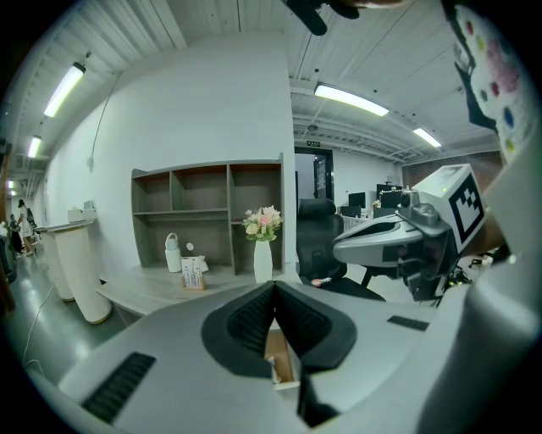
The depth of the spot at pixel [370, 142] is 275 cm.
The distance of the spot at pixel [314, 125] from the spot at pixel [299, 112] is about 39 cm.
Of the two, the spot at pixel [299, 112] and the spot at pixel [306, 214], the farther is the spot at pixel [299, 112].
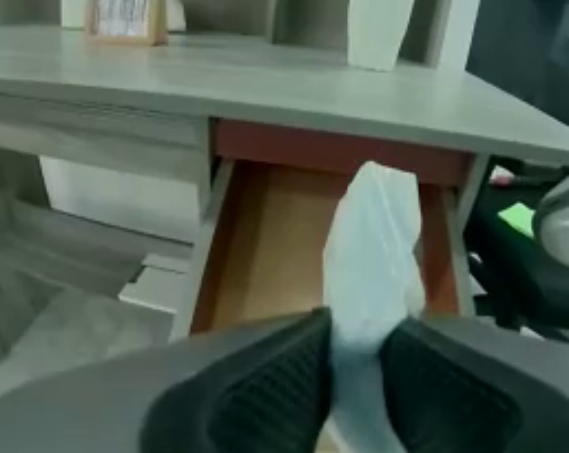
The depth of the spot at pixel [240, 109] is 19 cm.
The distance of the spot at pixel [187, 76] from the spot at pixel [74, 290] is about 57 cm.
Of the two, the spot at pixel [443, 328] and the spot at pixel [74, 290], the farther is the spot at pixel [74, 290].
